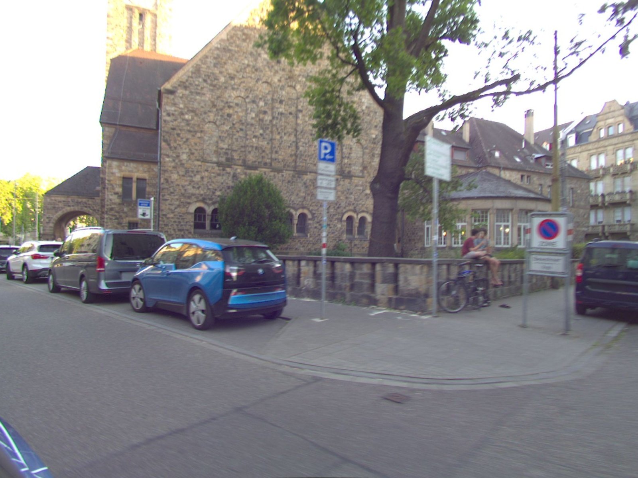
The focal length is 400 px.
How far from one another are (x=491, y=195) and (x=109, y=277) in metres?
24.2

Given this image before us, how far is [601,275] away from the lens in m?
8.88

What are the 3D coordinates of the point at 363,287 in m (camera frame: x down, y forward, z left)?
(1.08, 9.05, -1.01)

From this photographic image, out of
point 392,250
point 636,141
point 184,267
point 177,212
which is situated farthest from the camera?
point 636,141

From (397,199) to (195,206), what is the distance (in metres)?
14.9

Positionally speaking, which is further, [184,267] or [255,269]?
[184,267]

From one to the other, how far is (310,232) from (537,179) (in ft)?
80.1

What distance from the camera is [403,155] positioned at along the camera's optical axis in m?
12.3

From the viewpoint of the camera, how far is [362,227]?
30561mm

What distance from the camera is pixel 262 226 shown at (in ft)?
77.2

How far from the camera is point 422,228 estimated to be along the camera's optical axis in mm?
31129

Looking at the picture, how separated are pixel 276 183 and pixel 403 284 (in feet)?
64.3

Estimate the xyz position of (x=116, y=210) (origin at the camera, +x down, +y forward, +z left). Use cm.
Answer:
(-176, 2523, 1278)

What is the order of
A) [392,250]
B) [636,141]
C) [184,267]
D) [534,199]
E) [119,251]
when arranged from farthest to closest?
[636,141]
[534,199]
[392,250]
[119,251]
[184,267]

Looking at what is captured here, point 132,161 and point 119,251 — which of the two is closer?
point 119,251

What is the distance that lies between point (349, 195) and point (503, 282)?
19.3m

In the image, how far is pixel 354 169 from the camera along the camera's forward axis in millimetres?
29147

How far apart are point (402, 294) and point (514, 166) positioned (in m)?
33.3

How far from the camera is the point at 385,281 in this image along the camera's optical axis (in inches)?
340

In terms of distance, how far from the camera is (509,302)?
10521 millimetres

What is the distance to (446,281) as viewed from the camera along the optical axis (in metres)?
8.67

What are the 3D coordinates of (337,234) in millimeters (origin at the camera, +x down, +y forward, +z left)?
(-278, 28424, -1320)

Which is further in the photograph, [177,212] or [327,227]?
[327,227]
